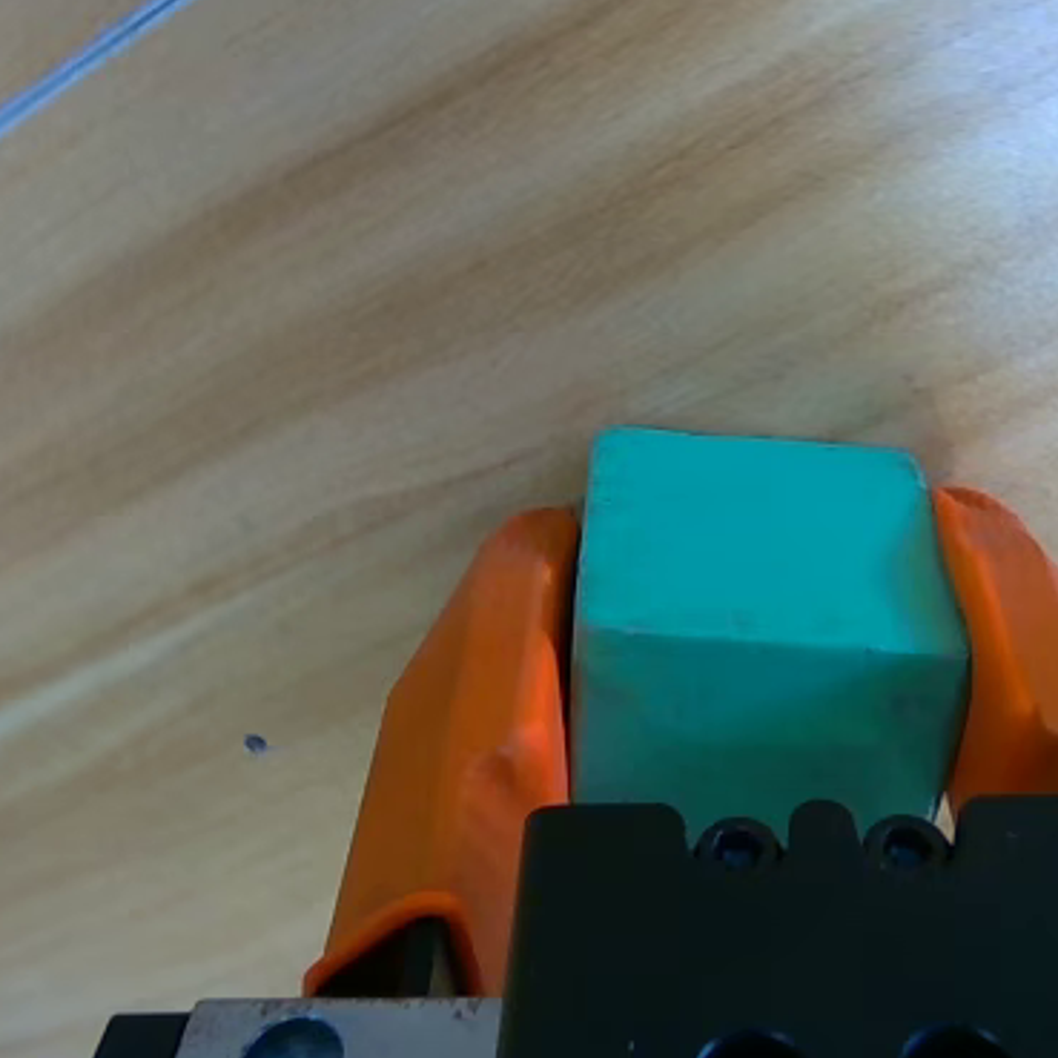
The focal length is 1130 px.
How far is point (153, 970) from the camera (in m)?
0.21
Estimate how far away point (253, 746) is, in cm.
17.7
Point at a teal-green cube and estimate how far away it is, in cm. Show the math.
Location: (766, 635)
Edges: (574, 625), (968, 656)
Size in the image = √((968 - 574)² + (656 - 625)²) = 395 px
Actual size ≈ 3.9 cm
Distance = focal length · actual size / size in the image = 1130 · 3.9 / 395 = 11.2 cm
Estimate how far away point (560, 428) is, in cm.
14.5
